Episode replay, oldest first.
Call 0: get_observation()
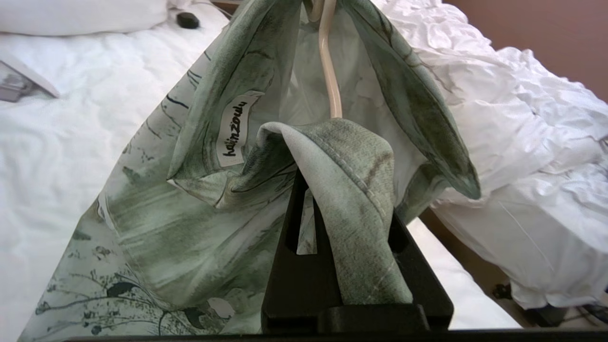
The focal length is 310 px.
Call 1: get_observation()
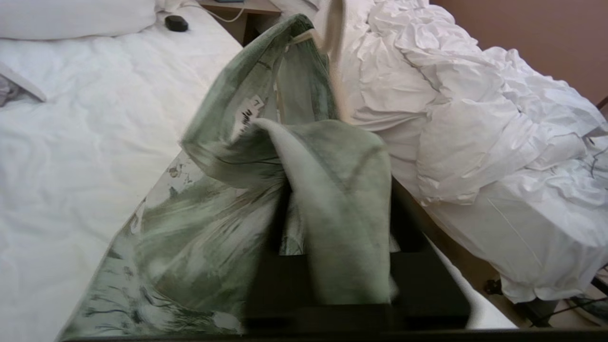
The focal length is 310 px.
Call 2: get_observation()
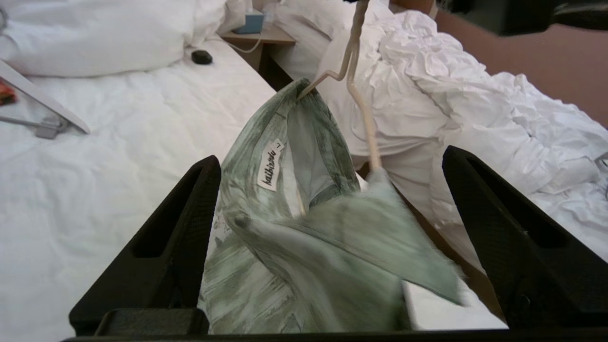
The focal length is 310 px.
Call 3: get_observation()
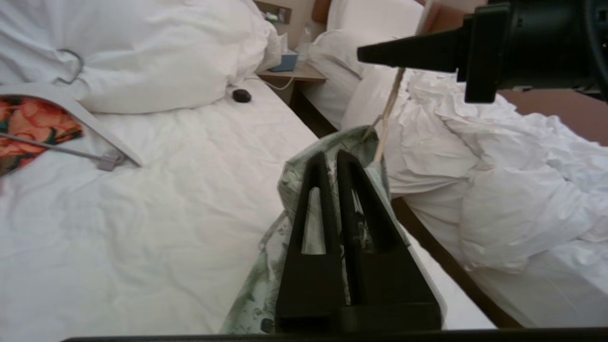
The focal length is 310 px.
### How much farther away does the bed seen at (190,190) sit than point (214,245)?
About 0.090 meters

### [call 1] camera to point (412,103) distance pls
About 1.008 meters

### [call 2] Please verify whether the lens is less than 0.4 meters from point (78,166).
No

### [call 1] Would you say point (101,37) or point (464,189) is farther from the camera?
Point (464,189)

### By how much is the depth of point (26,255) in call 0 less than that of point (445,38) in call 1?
0.843 meters

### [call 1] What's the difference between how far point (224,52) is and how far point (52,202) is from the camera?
About 0.442 meters

